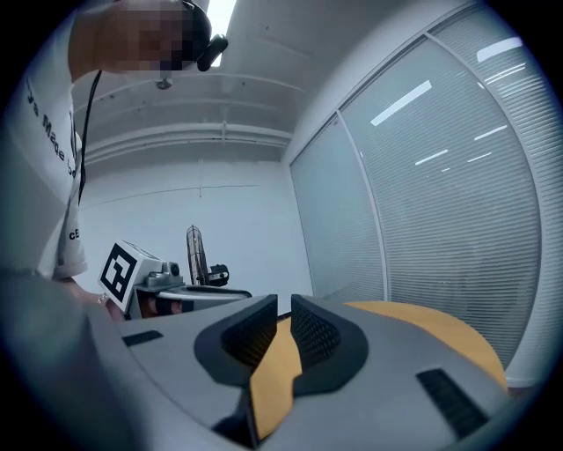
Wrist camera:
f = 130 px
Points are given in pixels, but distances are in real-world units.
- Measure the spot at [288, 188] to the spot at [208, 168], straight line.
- roughly 1.31 meters
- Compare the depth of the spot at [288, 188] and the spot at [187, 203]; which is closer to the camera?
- Should be the spot at [187, 203].
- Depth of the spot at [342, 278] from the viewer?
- Roughly 1.33 meters.
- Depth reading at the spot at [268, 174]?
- 2.17 meters, roughly.
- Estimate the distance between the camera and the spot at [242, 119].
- Roughly 1.94 meters.
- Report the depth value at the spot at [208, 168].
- Looks like 1.81 meters.
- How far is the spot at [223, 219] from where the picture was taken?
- Depth: 1.77 meters.
